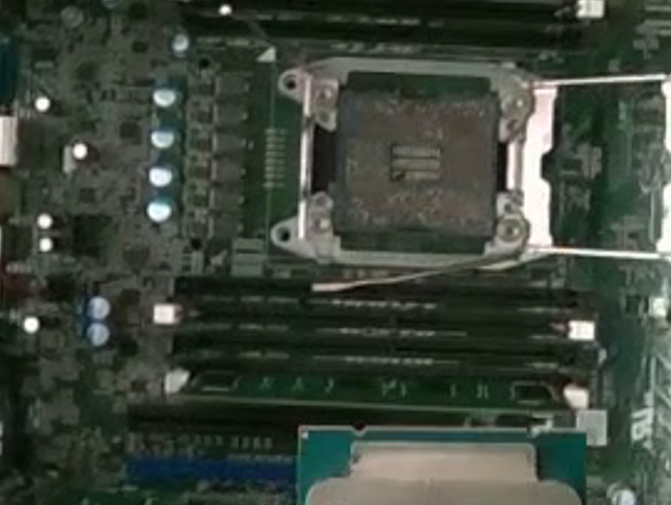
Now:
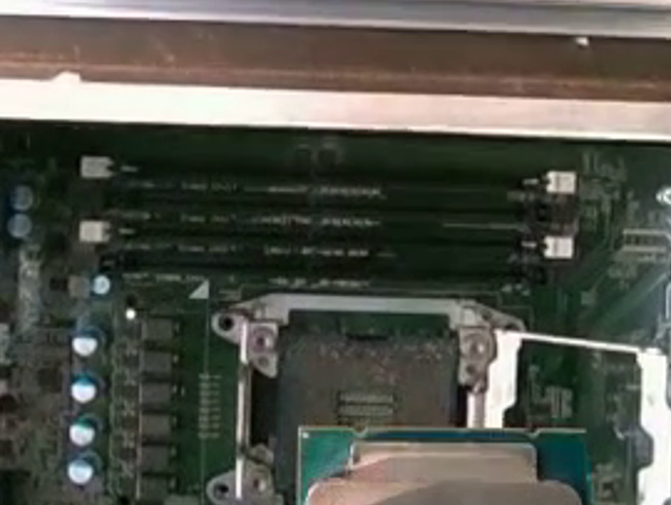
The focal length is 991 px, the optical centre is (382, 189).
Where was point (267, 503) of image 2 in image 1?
[326, 247]
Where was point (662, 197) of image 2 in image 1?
out of view
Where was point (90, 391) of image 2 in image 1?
[169, 138]
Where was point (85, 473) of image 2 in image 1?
[163, 212]
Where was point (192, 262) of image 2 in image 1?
[261, 27]
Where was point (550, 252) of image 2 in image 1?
[583, 12]
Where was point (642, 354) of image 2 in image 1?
[667, 83]
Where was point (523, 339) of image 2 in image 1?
[557, 97]
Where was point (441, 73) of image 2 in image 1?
out of view
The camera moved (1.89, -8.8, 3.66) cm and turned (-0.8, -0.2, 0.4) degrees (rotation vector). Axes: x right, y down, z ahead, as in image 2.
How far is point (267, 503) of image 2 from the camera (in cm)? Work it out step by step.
Same point in image 1: (326, 247)
Lens distortion: small
Corrected for the turn = (326, 247) rotated by (0.8, 0.2, -0.4) degrees = (330, 233)
Disparity in y = 233 - 503 = -270 px
Pixels from centre = 233 - 189 = 44 px
Depth = (focal length × move down - pixels from centre × move ahead) / disparity = (991 × (-8.8) - 44 × 3.66) / (-270) = (-8720.8 - 161.04) / (-270) = -8881.84 / (-270) = 32.9 cm
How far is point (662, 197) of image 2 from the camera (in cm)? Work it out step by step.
Same point in image 1: out of view, so can't triangulate
Estimated depth ≈ 33.0 cm
